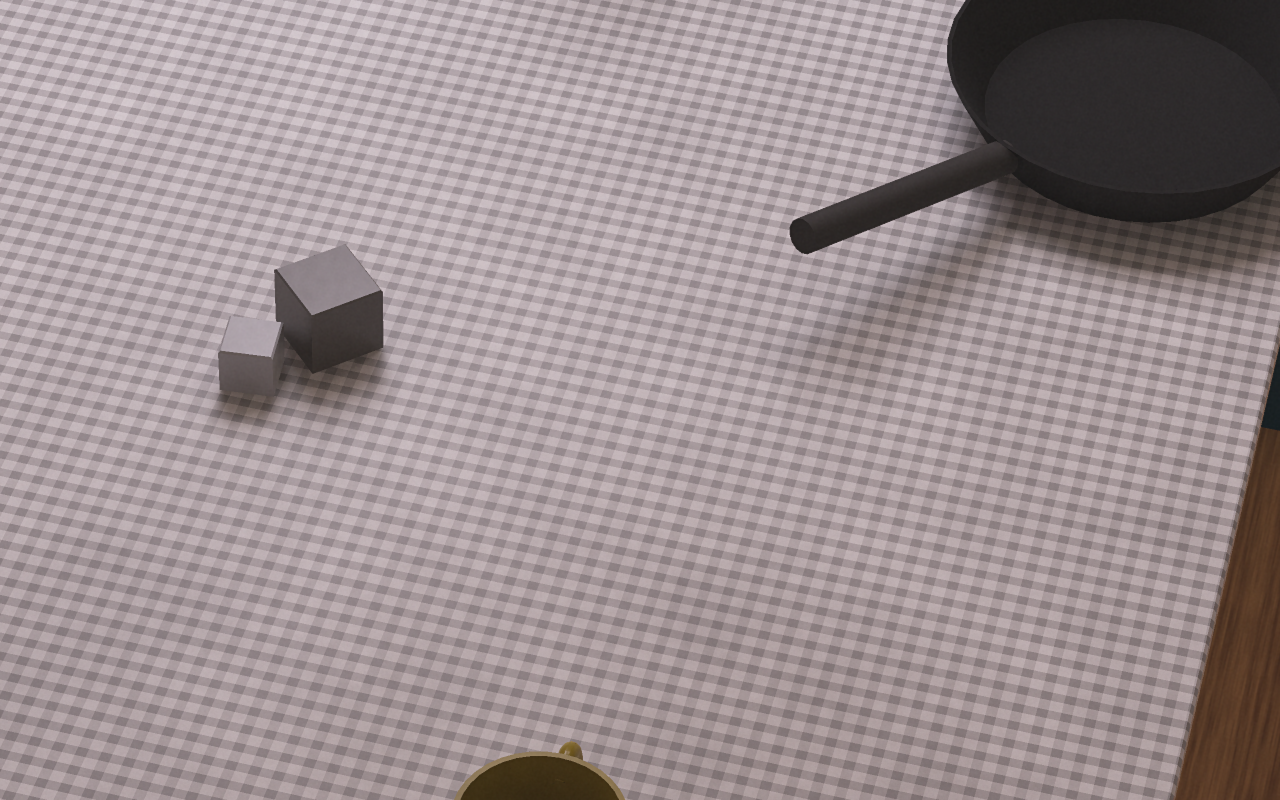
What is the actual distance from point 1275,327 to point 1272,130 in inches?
6.87

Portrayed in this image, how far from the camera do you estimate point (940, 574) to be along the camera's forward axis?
2502 millimetres

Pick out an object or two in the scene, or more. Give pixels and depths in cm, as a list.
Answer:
- cube (329, 308): 257.3 cm

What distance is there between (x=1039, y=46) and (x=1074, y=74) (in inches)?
1.32

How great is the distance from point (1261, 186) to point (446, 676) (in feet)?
2.089

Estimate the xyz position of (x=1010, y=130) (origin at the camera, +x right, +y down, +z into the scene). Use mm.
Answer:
(229, -167, 2769)

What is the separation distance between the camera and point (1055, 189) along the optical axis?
2.707 meters

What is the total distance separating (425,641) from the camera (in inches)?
96.59

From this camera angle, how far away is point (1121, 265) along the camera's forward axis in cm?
269.0

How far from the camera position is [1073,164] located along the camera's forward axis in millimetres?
2748

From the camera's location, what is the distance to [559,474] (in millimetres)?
2549

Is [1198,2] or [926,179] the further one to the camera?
[1198,2]

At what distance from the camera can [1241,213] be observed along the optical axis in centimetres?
272.7

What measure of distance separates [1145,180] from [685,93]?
291 millimetres

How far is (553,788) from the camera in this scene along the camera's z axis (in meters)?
2.272

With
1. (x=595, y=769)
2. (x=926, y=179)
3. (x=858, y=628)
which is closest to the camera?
(x=595, y=769)

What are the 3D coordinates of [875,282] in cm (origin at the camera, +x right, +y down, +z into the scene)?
(14.1, -7.0, 267.2)
